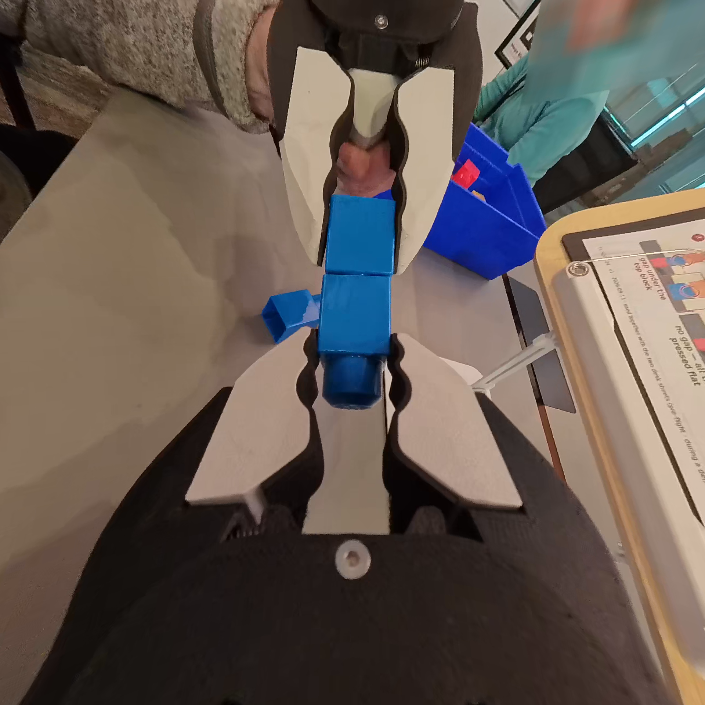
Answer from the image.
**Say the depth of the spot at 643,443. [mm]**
Depth: 146 mm.

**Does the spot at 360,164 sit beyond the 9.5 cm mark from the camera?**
yep

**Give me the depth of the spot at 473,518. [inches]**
The spot at 473,518 sits about 2.4 in away.

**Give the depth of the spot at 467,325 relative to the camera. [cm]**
42.9 cm or so.

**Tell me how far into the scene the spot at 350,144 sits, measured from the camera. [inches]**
That's 7.1 in.

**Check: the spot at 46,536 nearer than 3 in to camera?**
nope

